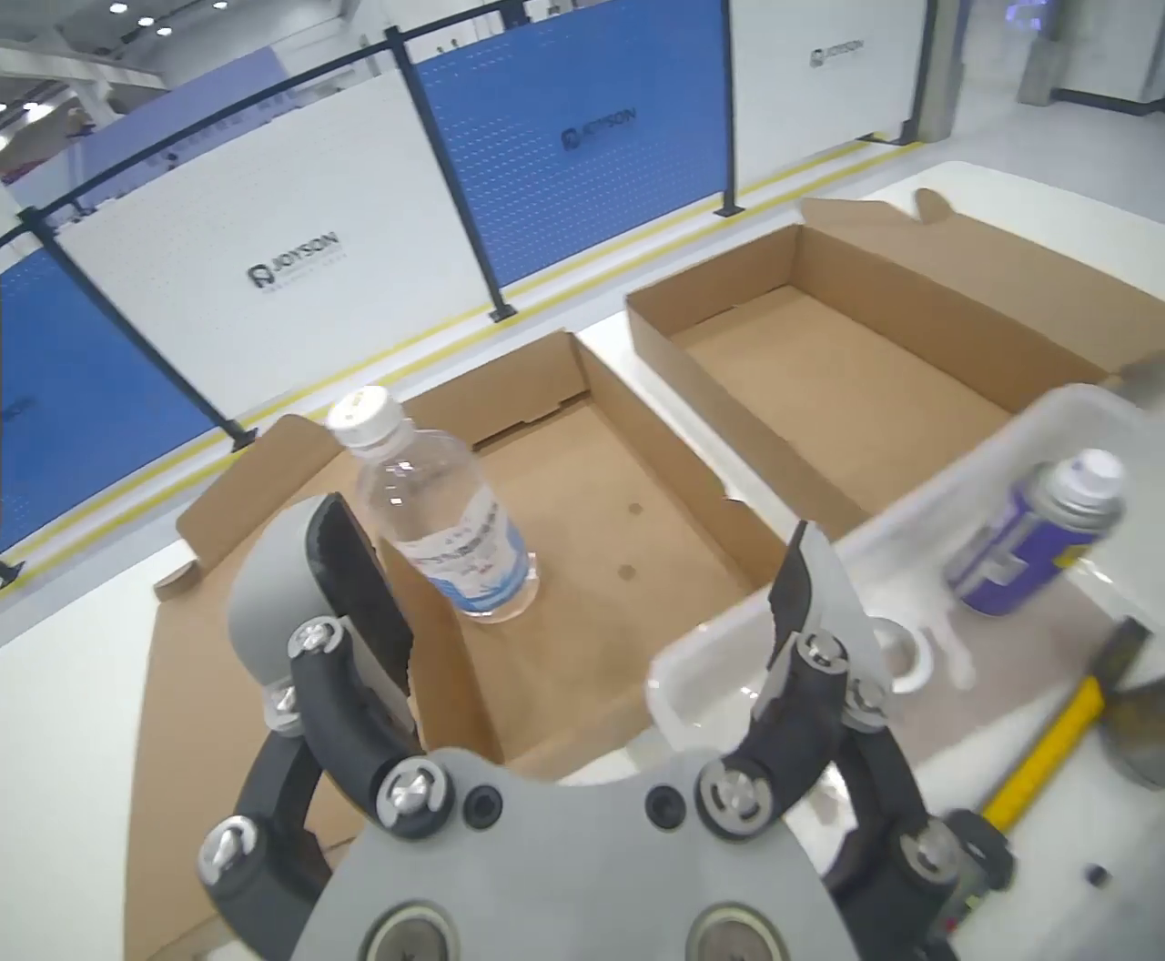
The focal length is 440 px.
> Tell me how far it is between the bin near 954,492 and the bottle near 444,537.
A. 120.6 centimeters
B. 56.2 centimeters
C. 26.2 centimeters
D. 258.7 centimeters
C
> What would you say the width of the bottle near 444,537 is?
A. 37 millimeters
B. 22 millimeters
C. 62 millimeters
C
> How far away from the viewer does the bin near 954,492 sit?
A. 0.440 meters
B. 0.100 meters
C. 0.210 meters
C
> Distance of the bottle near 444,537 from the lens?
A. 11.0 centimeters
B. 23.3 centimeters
B
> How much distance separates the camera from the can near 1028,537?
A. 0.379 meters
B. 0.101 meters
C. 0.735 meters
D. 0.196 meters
D
